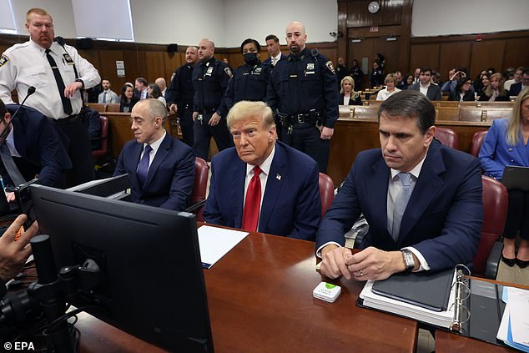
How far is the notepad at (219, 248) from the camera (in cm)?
149.1
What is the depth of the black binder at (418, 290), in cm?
107.7
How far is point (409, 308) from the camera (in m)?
1.03
